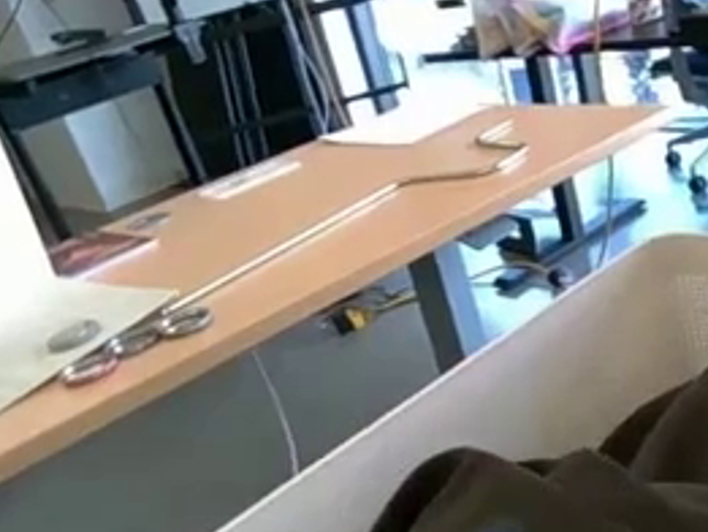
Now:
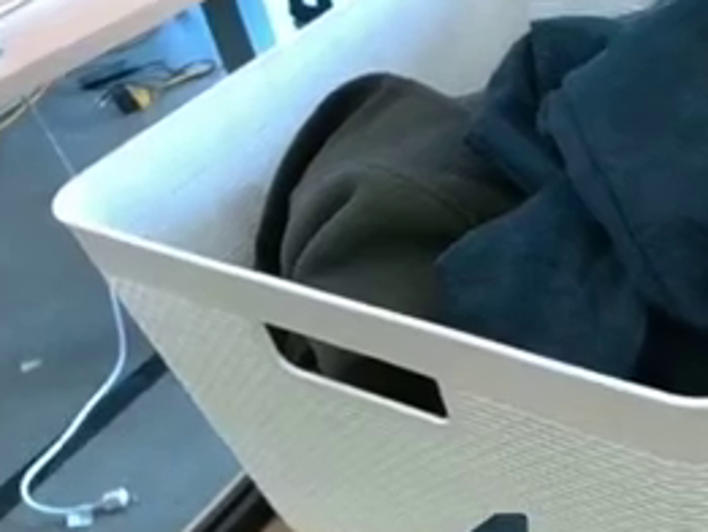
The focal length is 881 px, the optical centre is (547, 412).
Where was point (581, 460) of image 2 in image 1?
out of view
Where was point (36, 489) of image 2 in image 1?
out of view
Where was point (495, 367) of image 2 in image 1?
out of view
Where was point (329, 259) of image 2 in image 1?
out of view
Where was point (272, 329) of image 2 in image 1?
out of view
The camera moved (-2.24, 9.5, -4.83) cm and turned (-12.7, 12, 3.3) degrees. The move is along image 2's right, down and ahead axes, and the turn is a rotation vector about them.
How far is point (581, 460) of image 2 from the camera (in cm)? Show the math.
In image 1: out of view, so can't triangulate
Depth ≈ 28.4 cm
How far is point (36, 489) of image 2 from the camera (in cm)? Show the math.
In image 1: out of view, so can't triangulate
Depth ≈ 161.5 cm
